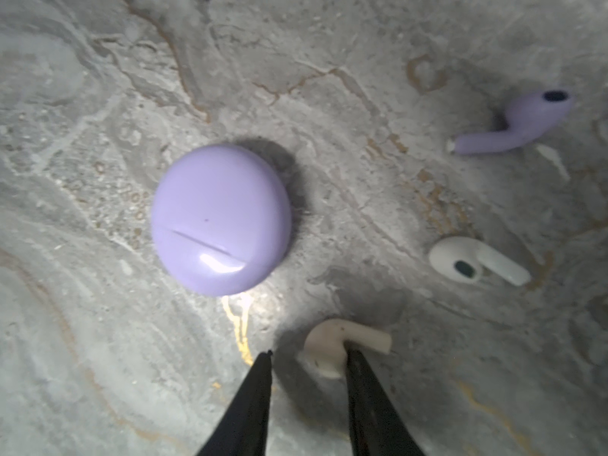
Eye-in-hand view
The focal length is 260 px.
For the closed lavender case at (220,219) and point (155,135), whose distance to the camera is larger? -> Of the closed lavender case at (220,219) and point (155,135), the more remote from the camera is point (155,135).
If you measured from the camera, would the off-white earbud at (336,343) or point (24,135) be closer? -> Of the off-white earbud at (336,343) and point (24,135), nearest the camera position is the off-white earbud at (336,343).
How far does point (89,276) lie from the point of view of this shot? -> The distance from the camera to point (89,276) is 11.6 centimeters.
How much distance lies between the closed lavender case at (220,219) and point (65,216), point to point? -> The Euclidean distance from the closed lavender case at (220,219) to point (65,216) measures 8.7 centimeters.
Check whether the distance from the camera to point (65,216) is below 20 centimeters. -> Yes
